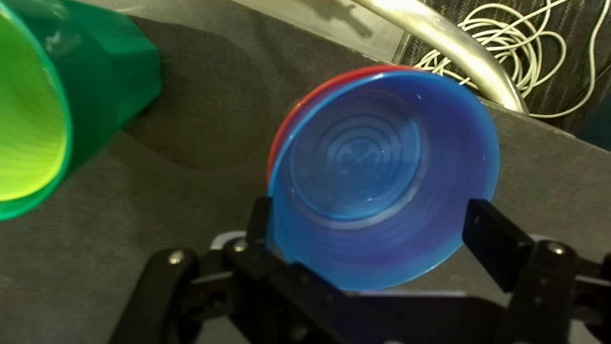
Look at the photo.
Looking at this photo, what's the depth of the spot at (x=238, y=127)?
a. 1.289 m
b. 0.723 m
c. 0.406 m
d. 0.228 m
d
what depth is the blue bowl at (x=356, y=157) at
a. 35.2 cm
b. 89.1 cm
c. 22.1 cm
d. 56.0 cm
c
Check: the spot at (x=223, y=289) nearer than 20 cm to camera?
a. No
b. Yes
b
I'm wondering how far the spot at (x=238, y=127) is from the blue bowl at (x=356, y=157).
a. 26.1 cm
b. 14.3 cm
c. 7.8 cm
c
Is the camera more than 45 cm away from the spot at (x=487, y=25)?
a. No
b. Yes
b
